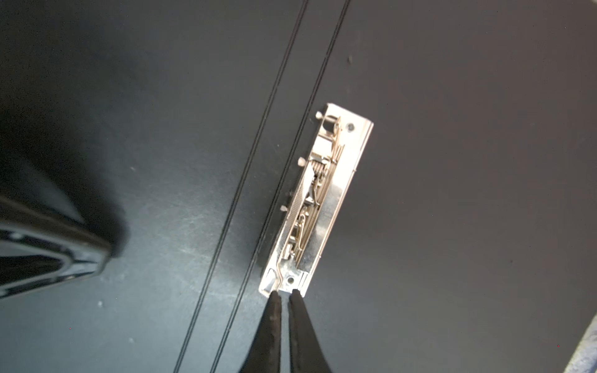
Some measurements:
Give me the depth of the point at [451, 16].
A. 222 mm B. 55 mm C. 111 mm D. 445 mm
C. 111 mm

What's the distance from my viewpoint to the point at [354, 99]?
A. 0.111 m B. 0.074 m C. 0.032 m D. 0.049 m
A. 0.111 m

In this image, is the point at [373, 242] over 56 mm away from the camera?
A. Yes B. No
A. Yes

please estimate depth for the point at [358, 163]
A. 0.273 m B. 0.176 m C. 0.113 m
C. 0.113 m

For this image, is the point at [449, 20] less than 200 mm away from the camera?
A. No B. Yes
B. Yes

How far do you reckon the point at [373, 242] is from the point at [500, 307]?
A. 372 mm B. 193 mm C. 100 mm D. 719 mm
C. 100 mm

